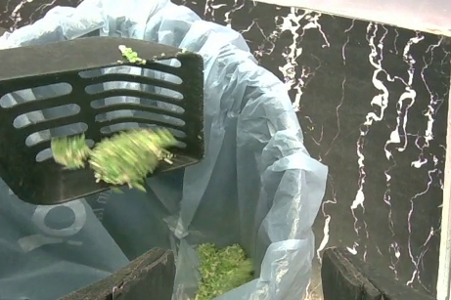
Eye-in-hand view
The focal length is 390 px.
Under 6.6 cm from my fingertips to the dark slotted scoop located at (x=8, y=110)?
No.
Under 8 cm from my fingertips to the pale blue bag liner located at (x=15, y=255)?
No.
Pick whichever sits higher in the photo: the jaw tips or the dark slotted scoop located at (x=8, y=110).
The dark slotted scoop located at (x=8, y=110).
